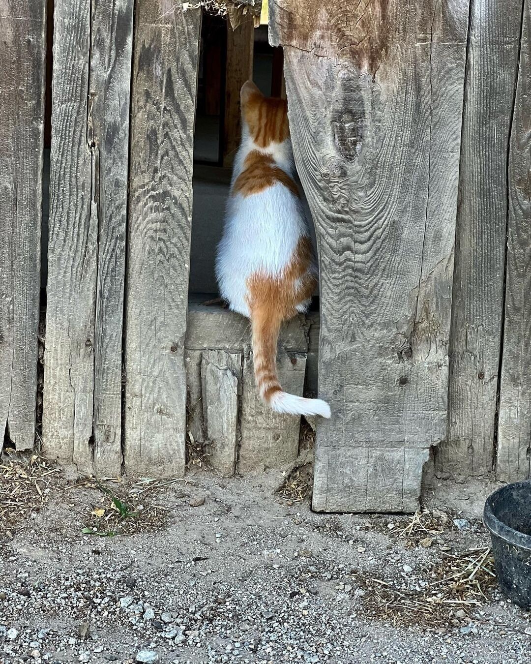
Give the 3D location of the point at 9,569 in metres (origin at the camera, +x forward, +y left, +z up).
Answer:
(2.86, 0.87, -0.81)

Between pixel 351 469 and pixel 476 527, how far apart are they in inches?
20.7

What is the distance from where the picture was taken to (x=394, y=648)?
8.49 feet

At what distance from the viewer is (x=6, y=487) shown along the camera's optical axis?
10.7ft

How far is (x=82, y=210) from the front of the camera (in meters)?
3.09

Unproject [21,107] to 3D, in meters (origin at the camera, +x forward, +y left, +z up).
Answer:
(2.98, 0.87, 0.80)

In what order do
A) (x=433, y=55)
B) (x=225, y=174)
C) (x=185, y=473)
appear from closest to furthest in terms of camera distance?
(x=433, y=55), (x=185, y=473), (x=225, y=174)

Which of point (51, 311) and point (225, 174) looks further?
point (225, 174)

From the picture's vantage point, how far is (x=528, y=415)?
3.32 meters

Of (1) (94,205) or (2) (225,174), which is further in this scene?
(2) (225,174)

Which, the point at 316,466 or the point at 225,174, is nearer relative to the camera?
the point at 316,466

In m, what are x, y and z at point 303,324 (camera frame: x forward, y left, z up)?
(3.39, -0.15, 0.03)

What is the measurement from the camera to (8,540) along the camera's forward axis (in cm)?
301

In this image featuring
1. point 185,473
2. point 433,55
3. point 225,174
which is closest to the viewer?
point 433,55

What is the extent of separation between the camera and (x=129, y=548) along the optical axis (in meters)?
3.00

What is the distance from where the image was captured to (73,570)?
2869mm

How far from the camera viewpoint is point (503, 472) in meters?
3.39

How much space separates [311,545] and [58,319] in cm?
128

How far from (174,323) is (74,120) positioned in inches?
32.8

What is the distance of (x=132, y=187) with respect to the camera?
3084 millimetres

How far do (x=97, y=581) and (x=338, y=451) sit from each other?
1.02m

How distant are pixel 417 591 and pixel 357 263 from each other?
3.82 ft

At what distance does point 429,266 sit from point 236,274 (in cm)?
76
